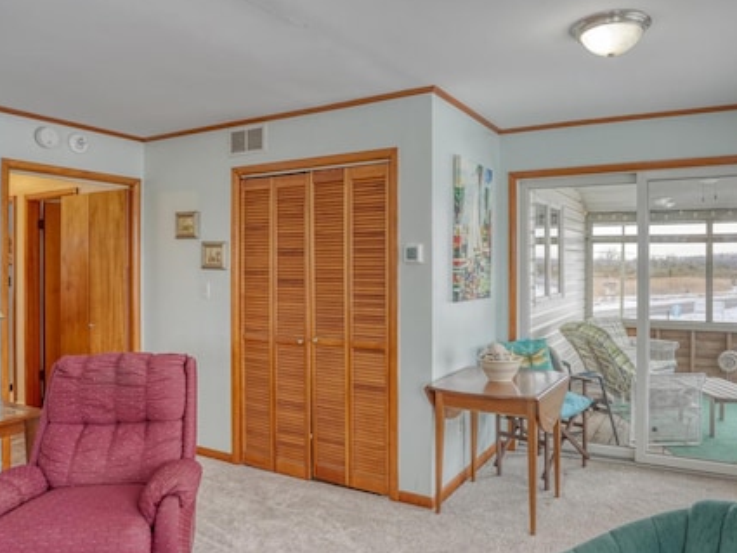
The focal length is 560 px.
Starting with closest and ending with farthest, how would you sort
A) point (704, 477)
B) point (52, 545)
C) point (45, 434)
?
point (52, 545) → point (45, 434) → point (704, 477)

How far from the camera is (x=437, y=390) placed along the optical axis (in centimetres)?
318

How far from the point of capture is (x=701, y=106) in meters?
3.52

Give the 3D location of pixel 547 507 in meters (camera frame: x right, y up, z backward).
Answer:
(1.05, -1.34, -3.24)

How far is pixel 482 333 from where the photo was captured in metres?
4.02

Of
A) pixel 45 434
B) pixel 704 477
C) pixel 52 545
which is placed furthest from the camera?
pixel 704 477

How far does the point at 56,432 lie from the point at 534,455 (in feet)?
7.60

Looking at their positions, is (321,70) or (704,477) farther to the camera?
(704,477)

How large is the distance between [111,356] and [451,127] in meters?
2.32

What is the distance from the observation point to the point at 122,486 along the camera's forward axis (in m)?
2.61

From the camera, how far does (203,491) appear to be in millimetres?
3607

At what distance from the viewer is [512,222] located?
4.23 m

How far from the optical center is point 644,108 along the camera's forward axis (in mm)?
3611

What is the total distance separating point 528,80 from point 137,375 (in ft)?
8.44

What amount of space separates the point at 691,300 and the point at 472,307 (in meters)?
1.51

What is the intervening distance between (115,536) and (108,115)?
2.86 meters

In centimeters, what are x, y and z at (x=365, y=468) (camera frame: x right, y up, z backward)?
(-1, -120, -353)

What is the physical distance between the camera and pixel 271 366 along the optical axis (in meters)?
3.94

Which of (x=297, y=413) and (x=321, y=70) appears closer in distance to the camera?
(x=321, y=70)

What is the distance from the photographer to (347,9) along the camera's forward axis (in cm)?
232

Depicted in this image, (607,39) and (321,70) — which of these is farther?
(321,70)

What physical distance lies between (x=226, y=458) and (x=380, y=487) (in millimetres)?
1306

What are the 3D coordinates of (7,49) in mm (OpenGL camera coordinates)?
(-1707, 1080, -2785)
